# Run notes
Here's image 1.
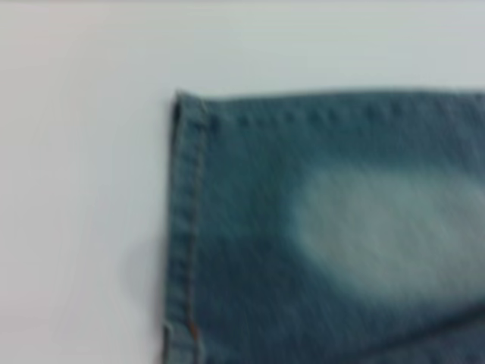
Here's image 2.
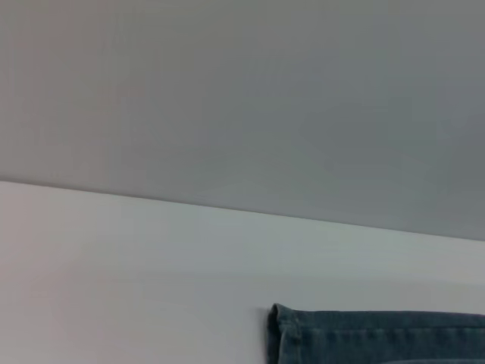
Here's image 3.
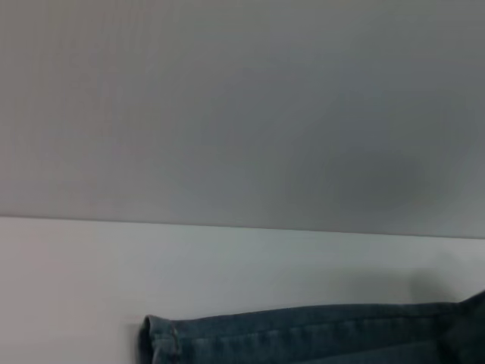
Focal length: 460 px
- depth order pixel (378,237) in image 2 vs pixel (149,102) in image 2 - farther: pixel (378,237) in image 2
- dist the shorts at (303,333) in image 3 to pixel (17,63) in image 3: 0.259 m
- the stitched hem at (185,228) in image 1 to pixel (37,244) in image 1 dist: 0.086 m
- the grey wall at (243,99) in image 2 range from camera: 0.352 m
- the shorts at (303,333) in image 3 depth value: 0.339 m
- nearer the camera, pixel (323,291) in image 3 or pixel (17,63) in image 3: pixel (17,63) in image 3
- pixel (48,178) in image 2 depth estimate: 0.401 m
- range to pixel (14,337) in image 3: 0.263 m
